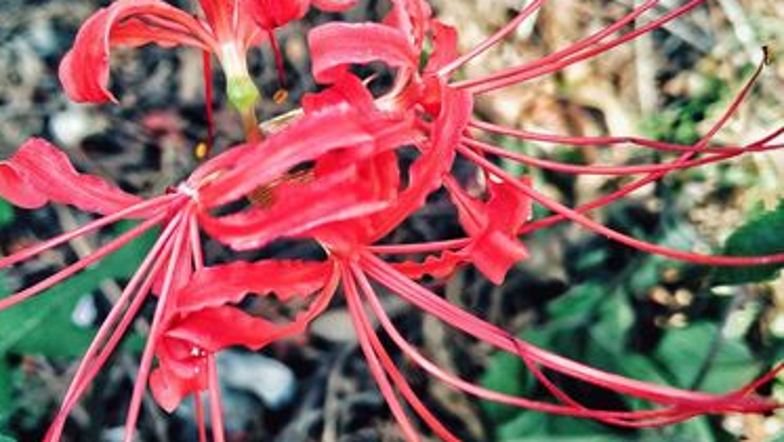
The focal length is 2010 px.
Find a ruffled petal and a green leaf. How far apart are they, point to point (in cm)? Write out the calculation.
Ruffled petal: pixel (295, 211), depth ~ 34.0 cm
Green leaf: pixel (62, 304), depth ~ 49.5 cm
Gap across the image ~ 5.9 cm
Depth gap = 49.5 - 34.0 = 15.5 cm
Straight-line distance = sqrt(gap across the image**2 + depth gap**2) = sqrt(5.9**2 + 15.5**2) = 16.6 cm
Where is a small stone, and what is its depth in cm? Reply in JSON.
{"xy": [257, 377], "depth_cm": 56.1}
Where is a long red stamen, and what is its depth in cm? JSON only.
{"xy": [505, 396], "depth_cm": 37.6}
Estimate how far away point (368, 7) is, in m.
0.628
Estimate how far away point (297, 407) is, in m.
0.558
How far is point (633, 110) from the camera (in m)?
0.604
